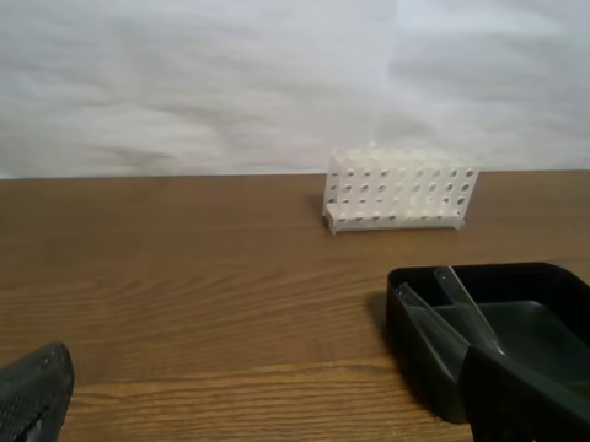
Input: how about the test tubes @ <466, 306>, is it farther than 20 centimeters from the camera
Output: Yes
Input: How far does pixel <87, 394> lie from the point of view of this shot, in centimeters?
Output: 27.5 centimeters
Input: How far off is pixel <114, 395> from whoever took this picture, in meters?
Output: 0.276 meters
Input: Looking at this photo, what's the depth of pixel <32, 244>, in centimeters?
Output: 42.8 centimeters
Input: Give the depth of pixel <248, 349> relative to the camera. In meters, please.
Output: 0.327 meters
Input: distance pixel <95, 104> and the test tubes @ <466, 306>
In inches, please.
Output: 20.8 inches
